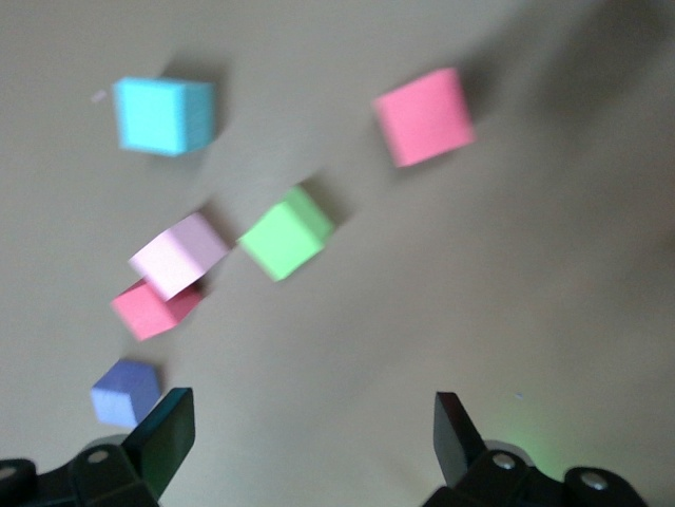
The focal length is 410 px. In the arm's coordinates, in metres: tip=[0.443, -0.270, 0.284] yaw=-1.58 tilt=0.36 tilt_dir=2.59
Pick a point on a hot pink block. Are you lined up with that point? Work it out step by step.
Hot pink block: at (425, 120)
Going straight down, the gripper lands at: (382, 210)
Gap right in the picture ≈ 0.039 m
Gap up in the picture ≈ 0.094 m
Picture right, in the arm's axes = (cos(yaw), sin(yaw)) = (cos(-1.58), sin(-1.58)) = (-0.009, -1.000)
Picture up, in the arm's axes = (-sin(yaw), cos(yaw)) = (1.000, -0.009)
Move = gap right × picture right + gap up × picture up = 0.039 × (-0.009, -1.000) + 0.094 × (1.000, -0.009) = (0.094, -0.040) m
Target = tip + move = (0.443, -0.270) + (0.094, -0.040) = (0.537, -0.310) m
Length of the move = √(0.094² + (-0.040)²) = 0.102 m
Lined up (within 0.02 m)? 0.102 ≥ 0.02, so no
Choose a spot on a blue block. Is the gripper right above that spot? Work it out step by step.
Blue block: at (165, 115)
Going straight down, the gripper lands at: (382, 210)
Gap right in the picture ≈ -0.190 m
Gap up in the picture ≈ 0.101 m
Picture right, in the arm's axes = (cos(yaw), sin(yaw)) = (cos(-1.58), sin(-1.58)) = (-0.009, -1.000)
Picture up, in the arm's axes = (-sin(yaw), cos(yaw)) = (1.000, -0.009)
Move = gap right × picture right + gap up × picture up = -0.190 × (-0.009, -1.000) + 0.101 × (1.000, -0.009) = (0.103, 0.189) m
Target = tip + move = (0.443, -0.270) + (0.103, 0.189) = (0.546, -0.081) m
Length of the move = √(0.103² + 0.189²) = 0.215 m
Lined up (within 0.02 m)? 0.215 ≥ 0.02, so no
